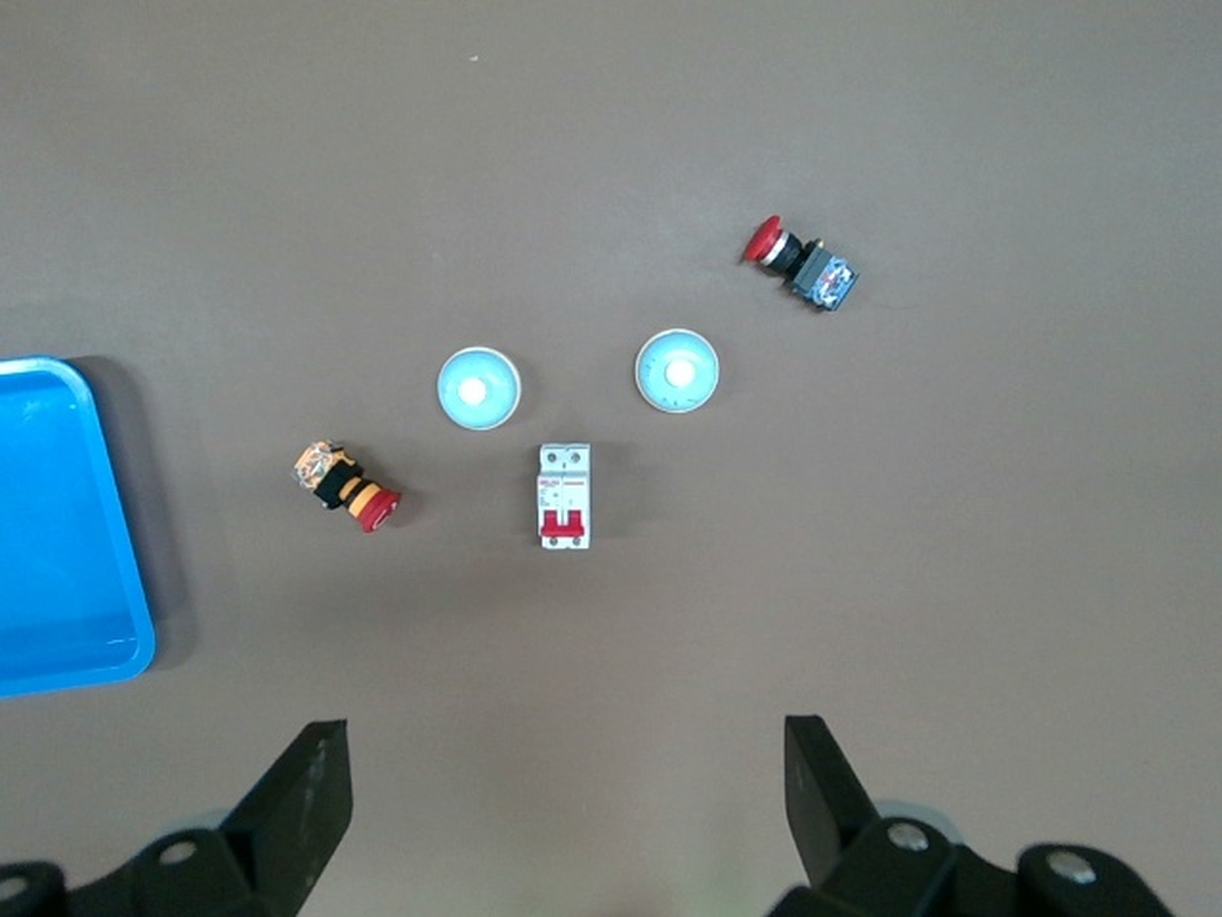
how wide would u say the circuit breaker is
Answer in millimetres. Answer: It measures about 36mm.
Could you estimate how far the circuit breaker is from the camera in millimetres? Answer: It's 548mm away.
How much length does the circuit breaker have in millimetres? Answer: About 77mm, I think.
